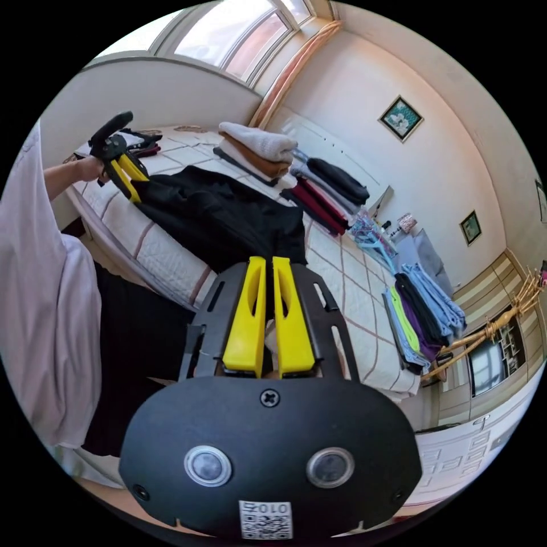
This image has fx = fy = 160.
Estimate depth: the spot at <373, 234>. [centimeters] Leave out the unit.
80.5
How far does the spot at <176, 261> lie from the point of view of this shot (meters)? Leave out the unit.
0.252
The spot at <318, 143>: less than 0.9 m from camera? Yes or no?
no
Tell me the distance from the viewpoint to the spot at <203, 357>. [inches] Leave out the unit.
2.4
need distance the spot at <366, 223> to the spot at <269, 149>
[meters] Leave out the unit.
0.661
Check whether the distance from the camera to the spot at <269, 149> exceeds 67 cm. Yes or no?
no
